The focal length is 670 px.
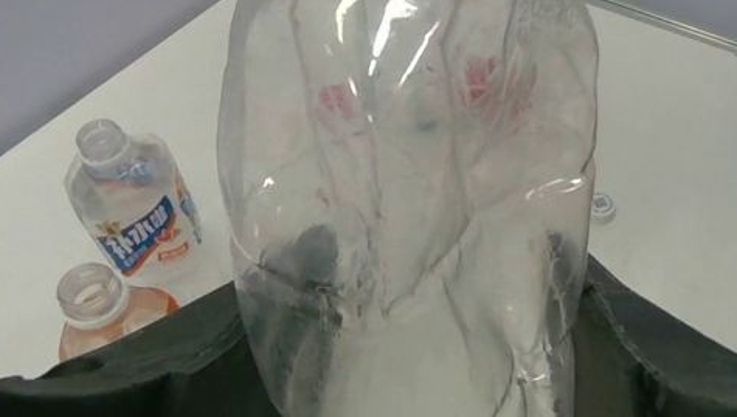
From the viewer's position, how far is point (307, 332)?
0.083 meters

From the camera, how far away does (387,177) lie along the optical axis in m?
0.075

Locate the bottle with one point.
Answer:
(415, 175)

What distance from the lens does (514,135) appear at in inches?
3.27

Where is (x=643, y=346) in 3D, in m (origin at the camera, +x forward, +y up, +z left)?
(0.080, -0.017, -0.034)

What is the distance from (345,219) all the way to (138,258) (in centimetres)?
45.3

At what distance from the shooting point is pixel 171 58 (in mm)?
793

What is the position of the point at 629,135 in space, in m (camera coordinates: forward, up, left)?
(0.655, 0.074, -0.267)

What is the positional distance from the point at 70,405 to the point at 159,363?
27 mm

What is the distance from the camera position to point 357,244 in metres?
0.078

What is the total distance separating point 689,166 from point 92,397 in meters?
0.662

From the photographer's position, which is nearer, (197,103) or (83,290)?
(83,290)

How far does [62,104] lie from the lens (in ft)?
2.490

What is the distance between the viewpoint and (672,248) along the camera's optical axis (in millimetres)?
571

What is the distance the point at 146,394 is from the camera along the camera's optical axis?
0.211 feet

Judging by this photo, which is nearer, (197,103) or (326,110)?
(326,110)

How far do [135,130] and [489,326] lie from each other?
69.3 cm
